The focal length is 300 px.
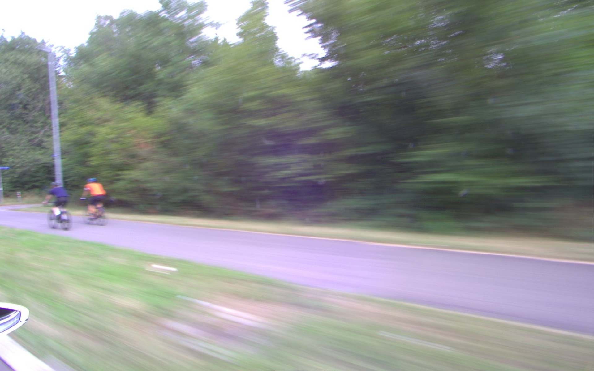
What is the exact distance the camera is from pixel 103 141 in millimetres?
14292

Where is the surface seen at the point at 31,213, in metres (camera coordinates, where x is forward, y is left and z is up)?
(16.97, 14.84, -1.18)

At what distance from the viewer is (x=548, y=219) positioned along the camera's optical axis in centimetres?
640

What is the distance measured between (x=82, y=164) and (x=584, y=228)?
22.4 m

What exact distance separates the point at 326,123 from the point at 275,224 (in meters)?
3.37

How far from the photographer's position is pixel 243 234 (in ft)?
28.5

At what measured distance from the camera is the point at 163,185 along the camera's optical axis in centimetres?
1236

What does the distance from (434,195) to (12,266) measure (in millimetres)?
9353

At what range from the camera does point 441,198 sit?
6983 mm

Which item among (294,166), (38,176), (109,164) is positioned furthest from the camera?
(38,176)

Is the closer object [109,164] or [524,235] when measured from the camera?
[524,235]

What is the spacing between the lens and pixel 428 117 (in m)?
8.75

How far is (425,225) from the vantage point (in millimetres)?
7592

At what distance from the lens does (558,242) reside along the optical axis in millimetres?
6099

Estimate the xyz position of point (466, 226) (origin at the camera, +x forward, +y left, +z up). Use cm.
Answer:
(699, -390, -78)

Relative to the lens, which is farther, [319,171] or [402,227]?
[319,171]

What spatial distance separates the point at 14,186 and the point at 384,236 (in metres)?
38.8

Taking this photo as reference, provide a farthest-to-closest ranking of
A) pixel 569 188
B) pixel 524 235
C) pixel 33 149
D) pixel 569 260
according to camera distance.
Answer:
1. pixel 33 149
2. pixel 569 188
3. pixel 524 235
4. pixel 569 260

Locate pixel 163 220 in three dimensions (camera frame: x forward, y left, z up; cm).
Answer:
(1141, 503, -106)

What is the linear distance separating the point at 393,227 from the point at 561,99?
410 cm

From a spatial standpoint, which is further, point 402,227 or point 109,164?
point 109,164

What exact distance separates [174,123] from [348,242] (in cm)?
1192

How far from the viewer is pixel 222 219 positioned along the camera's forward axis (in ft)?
36.2
